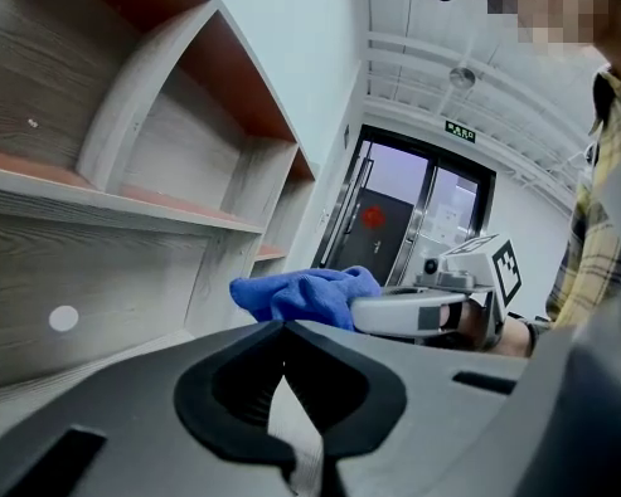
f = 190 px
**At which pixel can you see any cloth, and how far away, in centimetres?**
(304,291), 14.4 cm

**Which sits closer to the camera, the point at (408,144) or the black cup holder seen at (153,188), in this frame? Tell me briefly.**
I can't see the black cup holder here.

